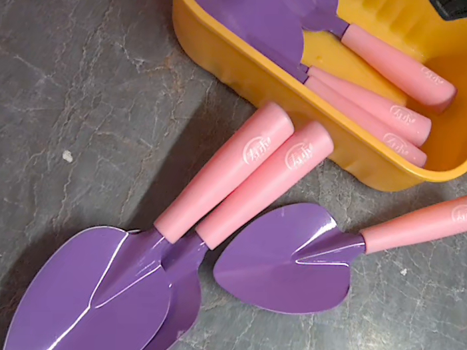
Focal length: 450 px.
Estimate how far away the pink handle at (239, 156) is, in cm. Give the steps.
Real size ≈ 10.1 cm
Edge pixels: (161, 235), (284, 112)
Size in pixels = √((284 - 161)² + (235 - 112)²) = 174 px
Depth = focal length · real size / size in pixels = 450 · 10.1 / 174 = 26.1 cm
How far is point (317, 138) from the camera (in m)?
0.284
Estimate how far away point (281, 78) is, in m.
0.273
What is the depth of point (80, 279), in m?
0.252
